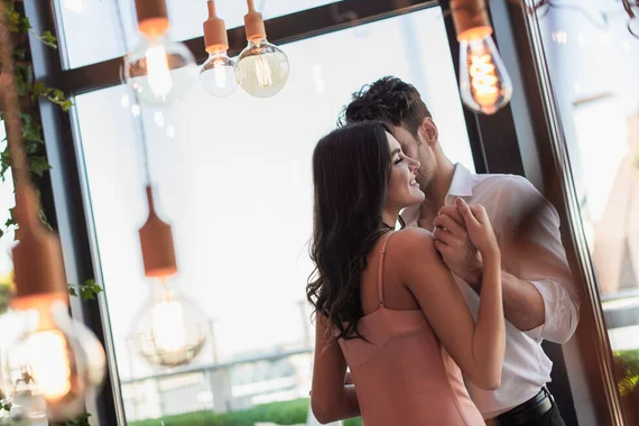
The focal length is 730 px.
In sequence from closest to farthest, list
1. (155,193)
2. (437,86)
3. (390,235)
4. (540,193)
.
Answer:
(540,193), (155,193), (390,235), (437,86)

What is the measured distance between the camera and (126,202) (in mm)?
2341

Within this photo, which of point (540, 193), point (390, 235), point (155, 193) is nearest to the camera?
point (540, 193)

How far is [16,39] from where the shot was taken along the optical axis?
2.20 m

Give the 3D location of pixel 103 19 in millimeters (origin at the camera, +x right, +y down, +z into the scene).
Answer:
(-686, -615, 2312)

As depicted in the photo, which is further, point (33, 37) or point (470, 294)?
point (33, 37)

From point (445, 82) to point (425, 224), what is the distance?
586 mm

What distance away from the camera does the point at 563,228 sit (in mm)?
464

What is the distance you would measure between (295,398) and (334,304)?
1.08m

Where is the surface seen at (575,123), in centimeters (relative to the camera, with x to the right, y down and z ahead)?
(14, -5, 40)

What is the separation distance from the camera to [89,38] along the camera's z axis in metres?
2.31

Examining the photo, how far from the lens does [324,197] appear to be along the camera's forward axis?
1206 millimetres

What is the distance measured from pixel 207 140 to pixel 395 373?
1298 mm

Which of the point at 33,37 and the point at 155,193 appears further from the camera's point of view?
the point at 33,37

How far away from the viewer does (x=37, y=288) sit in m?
0.68

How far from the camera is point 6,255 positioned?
234cm

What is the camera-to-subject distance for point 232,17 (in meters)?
2.19

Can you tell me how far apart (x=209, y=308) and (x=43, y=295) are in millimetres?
1536

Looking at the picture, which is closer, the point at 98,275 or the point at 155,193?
the point at 155,193

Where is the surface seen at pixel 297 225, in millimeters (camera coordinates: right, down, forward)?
(-65, 38, 2162)

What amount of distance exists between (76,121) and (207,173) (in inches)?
18.3

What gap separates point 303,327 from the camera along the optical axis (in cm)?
213

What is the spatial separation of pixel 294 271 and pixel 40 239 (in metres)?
1.50
